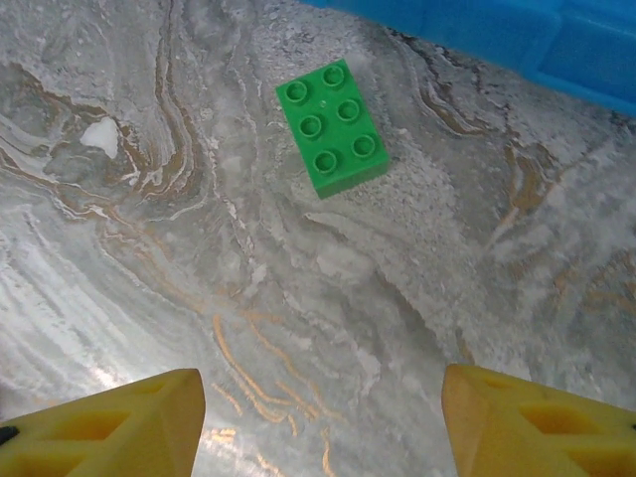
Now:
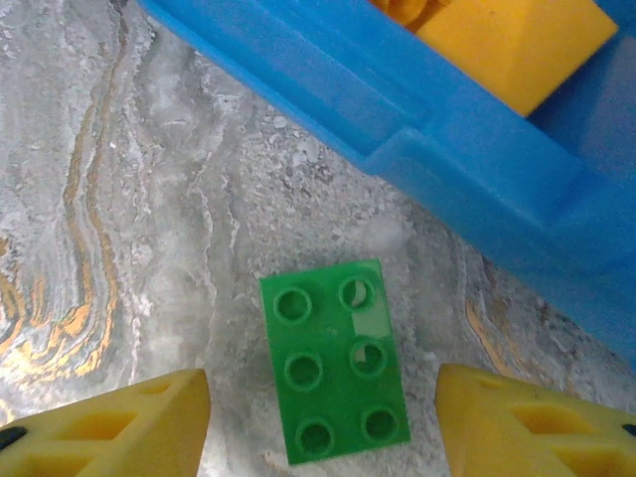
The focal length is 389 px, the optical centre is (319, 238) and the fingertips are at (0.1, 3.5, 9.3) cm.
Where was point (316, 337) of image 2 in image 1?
[314, 107]
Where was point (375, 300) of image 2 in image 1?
[346, 80]
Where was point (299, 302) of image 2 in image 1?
[299, 89]
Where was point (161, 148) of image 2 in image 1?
[205, 51]
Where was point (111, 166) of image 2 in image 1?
[179, 69]
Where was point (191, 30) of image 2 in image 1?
out of view
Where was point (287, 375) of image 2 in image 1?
[301, 130]
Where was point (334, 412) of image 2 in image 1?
[333, 145]
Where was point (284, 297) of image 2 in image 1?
[290, 88]
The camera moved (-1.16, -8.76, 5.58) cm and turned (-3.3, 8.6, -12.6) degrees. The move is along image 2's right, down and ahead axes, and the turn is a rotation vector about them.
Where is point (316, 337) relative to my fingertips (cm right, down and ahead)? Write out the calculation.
Same point in image 1: (314, 107)
Lens distortion: small
Corrected for the turn = (314, 107) rotated by (3.3, -8.6, 12.6) degrees = (287, 76)
Parallax in y = 76 − 337 = -261 px
Pixels from centre = 76 − 238 = -162 px
Depth = (focal length × move down − pixels from centre × move ahead) ÷ parallax = (389 × (-8.76) − (-162) × 5.58) ÷ (-261) = (-3407.64 − (-903.96)) ÷ (-261) = -2503.68 ÷ (-261) = 9.6 cm
Right of the camera = (x − centre x) × depth ÷ focal length = (316 − 319) × 9.6 ÷ 389 = -0.1 cm
Down from the camera = (y − centre y) × depth ÷ focal length = (337 − 238) × 9.6 ÷ 389 = 2.4 cm
Offset = (right, down, depth) − fingertips = (-0.1, 2.4, 9.6) − (0.1, 3.5, 9.3) = (-0.2, -1.1, 0.3) cm
Between the fingers? maybe
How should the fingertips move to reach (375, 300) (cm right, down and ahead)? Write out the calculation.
Same point in image 1: (346, 80)
Lens distortion: small
Corrected for the turn = (346, 80) rotated by (3.3, -8.6, 12.6) degrees = (325, 58)
Parallax in y = 58 − 300 = -242 px
Pixels from centre = 58 − 238 = -180 px
Depth = (focal length × move down − pixels from centre × move ahead) ÷ parallax = (389 × (-8.76) − (-180) × 5.58) ÷ (-242) = (-3407.64 − (-1004.4)) ÷ (-242) = -2403.24 ÷ (-242) = 9.9 cm
Right of the camera = (x − centre x) × depth ÷ focal length = (375 − 319) × 9.9 ÷ 389 = 1.4 cm
Down from the camera = (y − centre y) × depth ÷ focal length = (300 − 238) × 9.9 ÷ 389 = 1.6 cm
Offset = (right, down, depth) − fingertips = (1.4, 1.6, 9.9) − (0.1, 3.5, 9.3) = (1.3, -1.9, 0.6) cm
Between the fingers? maybe
